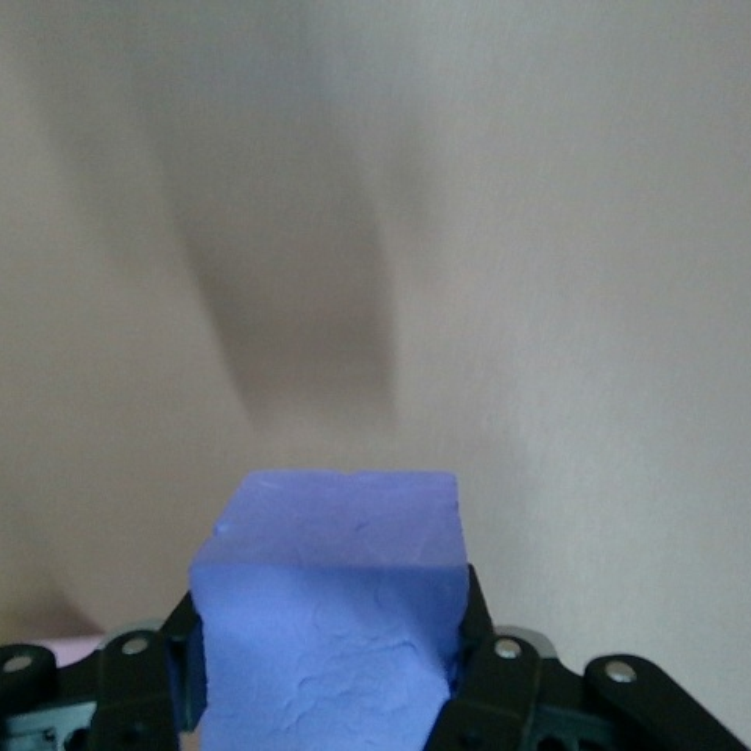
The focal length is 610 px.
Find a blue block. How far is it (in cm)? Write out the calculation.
Location: (330, 574)
Opposite edges: (199, 610), (463, 610)
Apparent size = 463 - 199 = 264 px
Real size: about 5.6 cm
Depth = focal length * real size / apparent size = 610 * 5.6 / 264 = 12.9 cm
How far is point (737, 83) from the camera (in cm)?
21.1
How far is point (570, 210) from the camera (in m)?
0.23
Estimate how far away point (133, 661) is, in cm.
11.0
